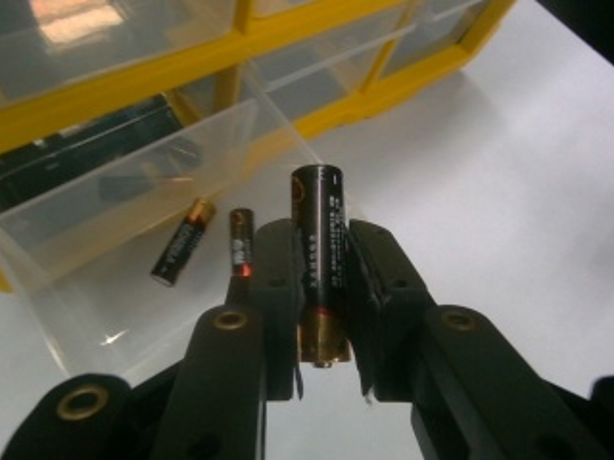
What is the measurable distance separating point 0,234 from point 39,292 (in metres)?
0.028

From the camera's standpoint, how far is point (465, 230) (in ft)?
1.022

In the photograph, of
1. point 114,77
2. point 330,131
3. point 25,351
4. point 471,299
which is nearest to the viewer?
point 114,77

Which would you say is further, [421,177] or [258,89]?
[421,177]

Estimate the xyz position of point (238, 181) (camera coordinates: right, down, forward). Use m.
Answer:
(-0.042, -0.030, 0.254)

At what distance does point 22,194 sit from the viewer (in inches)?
8.36

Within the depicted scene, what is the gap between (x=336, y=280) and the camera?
0.092 m

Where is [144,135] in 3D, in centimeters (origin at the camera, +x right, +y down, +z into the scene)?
(-10.0, -5.8, 24.9)

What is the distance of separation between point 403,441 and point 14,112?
9.61 inches

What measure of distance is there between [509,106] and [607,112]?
0.111 m

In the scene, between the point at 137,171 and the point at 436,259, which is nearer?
the point at 137,171

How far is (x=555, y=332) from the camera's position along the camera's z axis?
0.297 m

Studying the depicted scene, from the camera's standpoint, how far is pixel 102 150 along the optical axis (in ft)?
0.790

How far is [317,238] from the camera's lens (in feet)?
0.297

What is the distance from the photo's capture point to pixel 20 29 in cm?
11.2

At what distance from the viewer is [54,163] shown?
22.8 centimetres

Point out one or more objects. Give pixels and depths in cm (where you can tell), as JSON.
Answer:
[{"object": "black battery", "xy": [319, 253], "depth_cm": 9.1}, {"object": "pulled-out drawer", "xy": [162, 238]}]

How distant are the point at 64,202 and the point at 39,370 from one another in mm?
107
